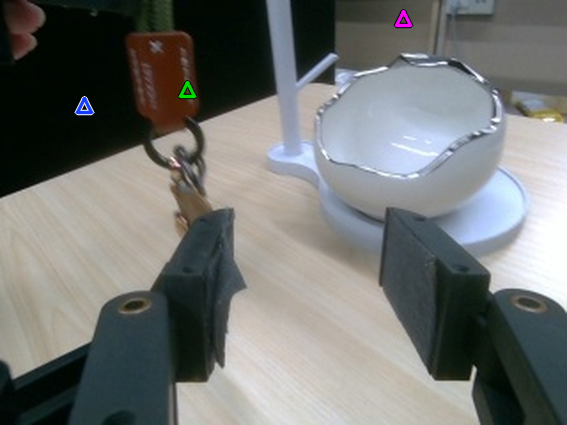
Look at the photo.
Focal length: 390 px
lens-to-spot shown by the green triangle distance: 0.15 metres
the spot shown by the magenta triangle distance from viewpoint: 1.54 metres
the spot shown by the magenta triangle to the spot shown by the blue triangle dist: 1.33 metres
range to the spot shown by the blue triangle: 0.68 metres
